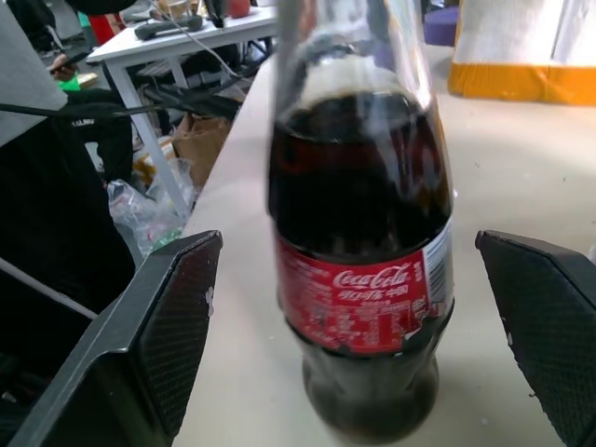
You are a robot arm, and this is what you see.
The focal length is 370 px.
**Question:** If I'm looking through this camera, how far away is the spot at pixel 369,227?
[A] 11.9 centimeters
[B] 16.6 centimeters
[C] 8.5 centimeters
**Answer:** [C]

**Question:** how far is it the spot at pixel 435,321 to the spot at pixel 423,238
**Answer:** 2.9 centimeters

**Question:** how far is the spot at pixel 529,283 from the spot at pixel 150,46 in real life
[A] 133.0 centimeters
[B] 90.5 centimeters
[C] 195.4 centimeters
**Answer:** [A]

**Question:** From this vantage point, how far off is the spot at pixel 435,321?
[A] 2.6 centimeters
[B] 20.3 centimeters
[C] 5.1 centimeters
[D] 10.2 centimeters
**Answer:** [D]

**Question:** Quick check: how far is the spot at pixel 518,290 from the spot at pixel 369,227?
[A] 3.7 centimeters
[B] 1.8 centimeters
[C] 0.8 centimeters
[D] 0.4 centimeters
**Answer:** [A]

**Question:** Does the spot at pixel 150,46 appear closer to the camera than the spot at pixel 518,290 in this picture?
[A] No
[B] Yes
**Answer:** [A]

